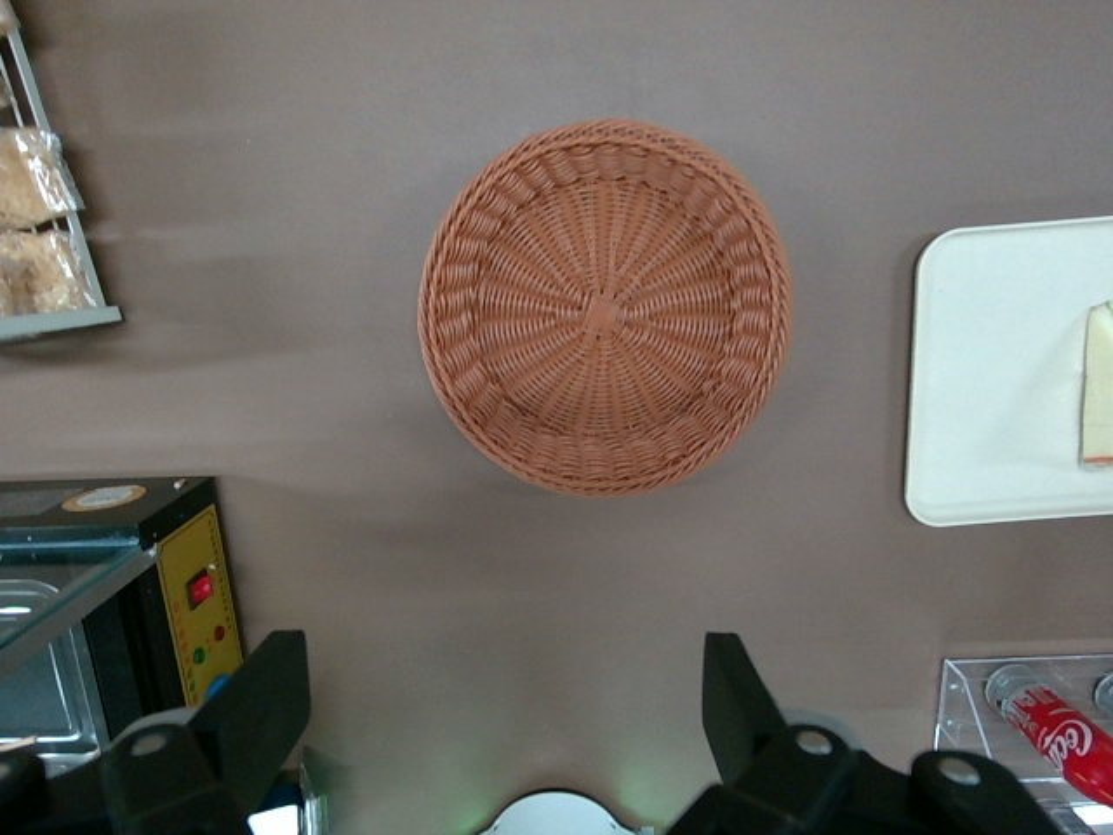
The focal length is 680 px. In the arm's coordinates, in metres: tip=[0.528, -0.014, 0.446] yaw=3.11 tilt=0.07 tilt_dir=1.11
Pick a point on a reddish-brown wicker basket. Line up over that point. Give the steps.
Reddish-brown wicker basket: at (609, 287)
Spot straight below the gripper: (557, 375)
Offset right in the picture ~ 0.044 m
Offset up in the picture ~ 0.074 m
Picture right, in the arm's axes = (cos(yaw), sin(yaw)) = (cos(3.11), sin(3.11)) = (-1.000, 0.032)
Picture up, in the arm's axes = (-sin(yaw), cos(yaw)) = (-0.032, -1.000)
Move = offset right * picture right + offset up * picture up = 0.044 * (-1.000, 0.032) + 0.074 * (-0.032, -1.000) = (-0.046, -0.073) m
Goal = tip + move = (0.528, -0.014) + (-0.046, -0.073) = (0.482, -0.087) m
Length of the move = sqrt((-0.046)**2 + (-0.073)**2) = 0.086 m
Lined up to begin with (within 0.02 m)? 0.086 >= 0.02, so no
